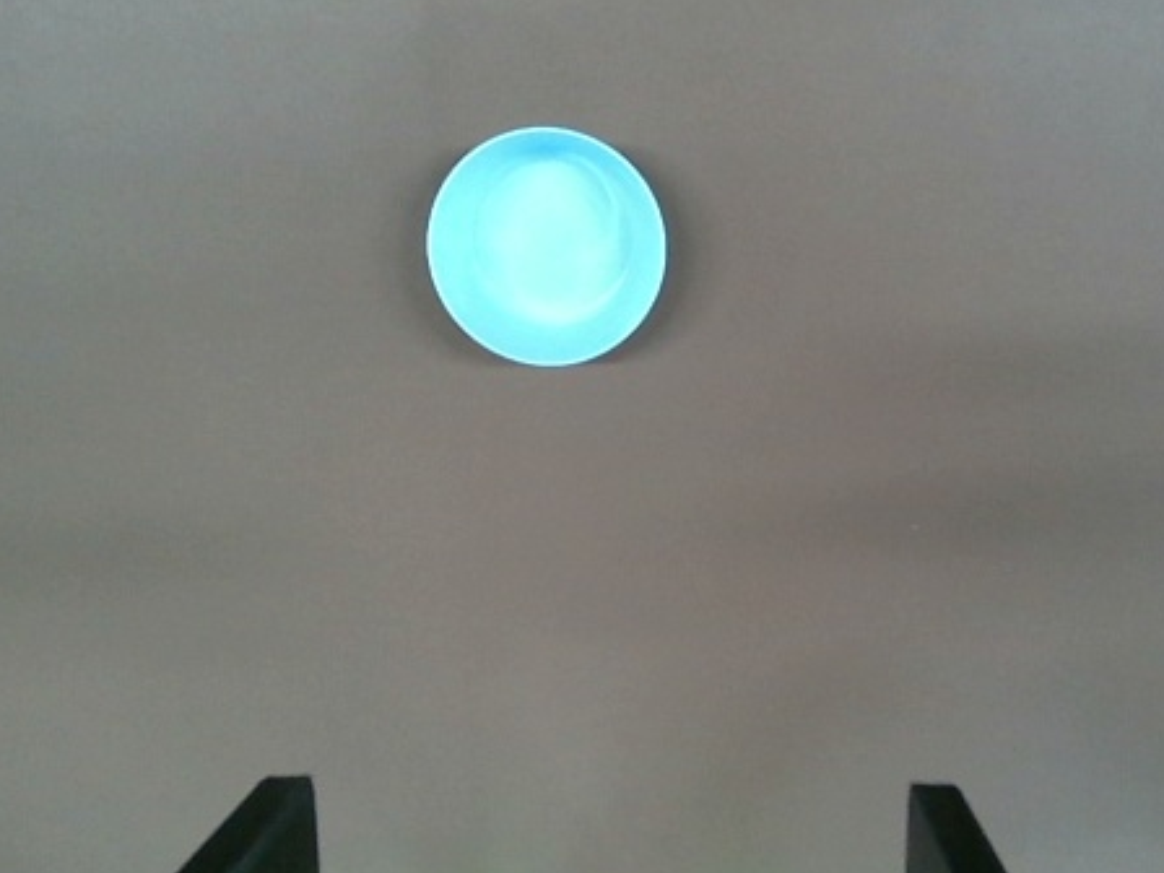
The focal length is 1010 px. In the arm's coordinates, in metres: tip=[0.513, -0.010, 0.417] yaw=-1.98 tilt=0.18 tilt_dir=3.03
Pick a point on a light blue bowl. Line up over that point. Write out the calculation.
Light blue bowl: pixel (544, 229)
Where the gripper would land: (618, 343)
Error right in the picture ~ -0.039 m
Error up in the picture ~ 0.056 m
Picture right, in the arm's axes = (cos(yaw), sin(yaw)) = (cos(-1.98), sin(-1.98)) = (-0.398, -0.917)
Picture up, in the arm's axes = (-sin(yaw), cos(yaw)) = (0.917, -0.398)
Move = error right * picture right + error up * picture up = -0.039 * (-0.398, -0.917) + 0.056 * (0.917, -0.398) = (0.067, 0.013) m
New position = tip + move = (0.513, -0.010) + (0.067, 0.013) = (0.580, 0.003) m
Length of the move = sqrt(0.067**2 + 0.013**2) = 0.068 m
Lined up before the move (within 0.02 m)? 0.068 >= 0.02, so no
